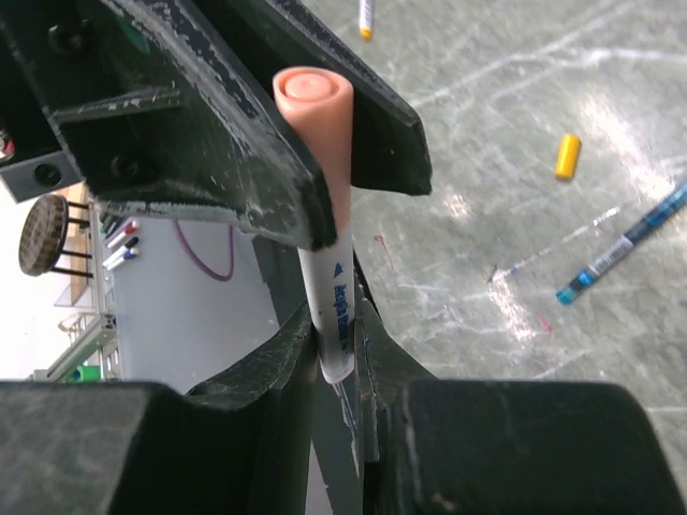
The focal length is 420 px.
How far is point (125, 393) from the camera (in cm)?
3.4
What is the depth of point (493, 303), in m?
0.337
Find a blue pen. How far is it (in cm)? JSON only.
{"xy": [671, 204], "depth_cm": 26.7}
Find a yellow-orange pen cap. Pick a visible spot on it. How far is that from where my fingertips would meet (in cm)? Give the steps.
Where the fingertips would meet: pixel (336, 307), depth ≈ 14.9 cm
Yellow-orange pen cap: pixel (571, 144), depth ≈ 31.1 cm
Forward = object depth - fingertip depth = 31.1 - 14.9 = 16.2 cm
Right of the fingertips ≈ 16.9 cm
Down from the fingertips ≈ -10.1 cm
Straight-line distance = √(forward² + right² + down²) = √(16.2² + 16.9² + (-10.1)²) = 25.5 cm
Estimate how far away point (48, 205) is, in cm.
158.5
